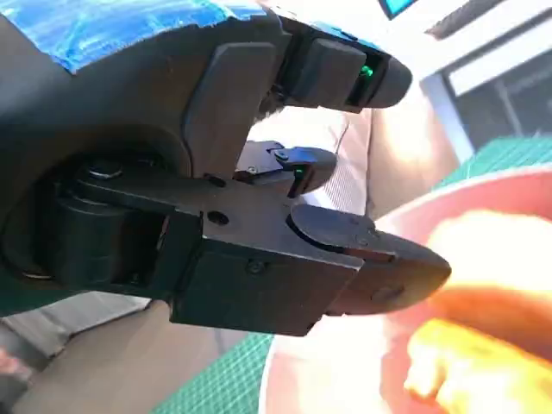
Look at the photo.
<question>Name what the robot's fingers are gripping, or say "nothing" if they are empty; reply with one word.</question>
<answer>Nothing</answer>
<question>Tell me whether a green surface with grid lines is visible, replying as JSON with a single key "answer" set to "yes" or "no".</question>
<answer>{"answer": "yes"}</answer>
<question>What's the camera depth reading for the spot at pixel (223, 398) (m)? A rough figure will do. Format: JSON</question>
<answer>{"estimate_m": 0.31}</answer>
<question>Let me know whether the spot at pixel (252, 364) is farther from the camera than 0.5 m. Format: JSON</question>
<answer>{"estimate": false}</answer>
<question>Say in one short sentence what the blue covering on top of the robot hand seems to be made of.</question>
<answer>It seems to be made of tape or thin plastic film.</answer>
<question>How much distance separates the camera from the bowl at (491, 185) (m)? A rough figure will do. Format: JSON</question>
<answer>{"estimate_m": 0.19}</answer>
